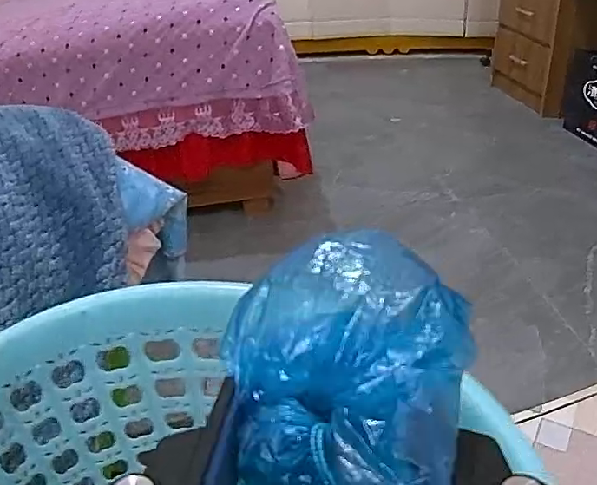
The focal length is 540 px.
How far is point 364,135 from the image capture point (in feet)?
5.326

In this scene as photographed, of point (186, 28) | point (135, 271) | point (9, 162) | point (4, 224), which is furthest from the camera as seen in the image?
point (186, 28)

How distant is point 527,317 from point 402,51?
75.03 inches

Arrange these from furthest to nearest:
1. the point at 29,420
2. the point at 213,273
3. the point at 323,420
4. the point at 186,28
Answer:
the point at 213,273, the point at 186,28, the point at 29,420, the point at 323,420

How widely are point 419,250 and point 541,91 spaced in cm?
107.7

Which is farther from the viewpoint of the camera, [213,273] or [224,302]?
[213,273]

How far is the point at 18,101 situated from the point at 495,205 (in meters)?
1.112

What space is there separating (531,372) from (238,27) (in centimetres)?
81.4

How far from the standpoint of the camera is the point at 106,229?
16.34 inches

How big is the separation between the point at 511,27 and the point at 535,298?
1368 millimetres

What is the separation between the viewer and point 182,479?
0.080m

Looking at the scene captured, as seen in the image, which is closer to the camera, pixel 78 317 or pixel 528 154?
pixel 78 317

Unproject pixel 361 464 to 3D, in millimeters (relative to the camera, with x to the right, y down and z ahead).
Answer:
(11, 39, 88)

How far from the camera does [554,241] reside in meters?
1.126

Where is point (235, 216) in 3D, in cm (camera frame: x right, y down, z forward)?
(-14.6, -6.0, 123.7)

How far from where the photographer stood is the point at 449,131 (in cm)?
165.4

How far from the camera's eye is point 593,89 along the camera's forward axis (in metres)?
1.548

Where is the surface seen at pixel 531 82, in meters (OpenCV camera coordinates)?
(0.872, -0.607, 1.820)

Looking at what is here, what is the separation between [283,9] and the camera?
2.248m

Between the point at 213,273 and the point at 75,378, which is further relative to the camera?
the point at 213,273

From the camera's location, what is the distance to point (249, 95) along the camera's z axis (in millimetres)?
1011

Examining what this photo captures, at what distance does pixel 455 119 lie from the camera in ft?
5.729

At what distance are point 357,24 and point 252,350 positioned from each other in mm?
2508
